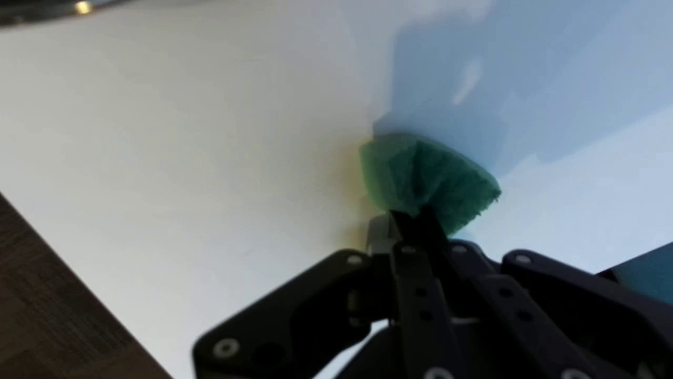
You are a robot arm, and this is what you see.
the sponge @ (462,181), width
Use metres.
About 0.032 metres, judging by the image.
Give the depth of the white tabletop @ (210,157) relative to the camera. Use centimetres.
16.3 centimetres from the camera.
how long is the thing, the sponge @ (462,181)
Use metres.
Maybe 0.059 metres.
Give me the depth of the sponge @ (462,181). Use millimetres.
It's about 159 millimetres away.
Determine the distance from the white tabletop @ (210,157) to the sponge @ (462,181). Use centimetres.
I'd say 10.6 centimetres.
